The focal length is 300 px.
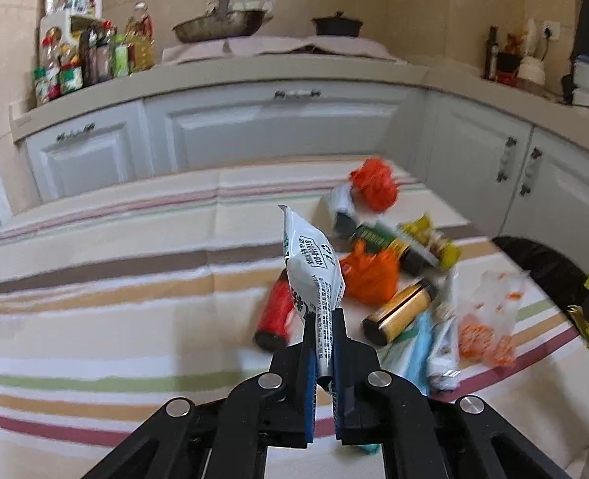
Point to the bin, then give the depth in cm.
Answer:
(542,262), 39.5 cm

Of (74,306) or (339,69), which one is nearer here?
(74,306)

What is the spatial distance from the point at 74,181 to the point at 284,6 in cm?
104.9

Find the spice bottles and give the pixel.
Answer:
(78,59)

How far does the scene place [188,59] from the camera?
0.627 metres

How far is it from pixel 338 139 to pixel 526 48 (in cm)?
86.9

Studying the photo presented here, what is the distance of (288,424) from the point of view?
62 mm

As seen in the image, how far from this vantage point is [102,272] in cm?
25.6

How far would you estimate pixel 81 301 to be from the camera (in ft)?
0.724

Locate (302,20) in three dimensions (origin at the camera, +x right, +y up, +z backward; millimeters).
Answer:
(11, 956, -1035)

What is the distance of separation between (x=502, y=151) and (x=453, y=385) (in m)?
0.658

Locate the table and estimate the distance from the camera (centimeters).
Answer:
(78,311), 21.1 centimeters

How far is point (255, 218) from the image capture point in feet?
1.093

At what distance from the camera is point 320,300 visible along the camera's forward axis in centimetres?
11.1

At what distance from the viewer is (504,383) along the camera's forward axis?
0.149 metres

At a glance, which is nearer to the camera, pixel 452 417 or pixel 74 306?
pixel 452 417

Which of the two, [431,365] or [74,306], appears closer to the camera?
[431,365]

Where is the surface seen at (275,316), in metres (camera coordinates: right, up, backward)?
(-0.013, -0.050, -0.189)

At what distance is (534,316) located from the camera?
0.193m

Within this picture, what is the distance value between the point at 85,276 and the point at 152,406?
17.5 cm
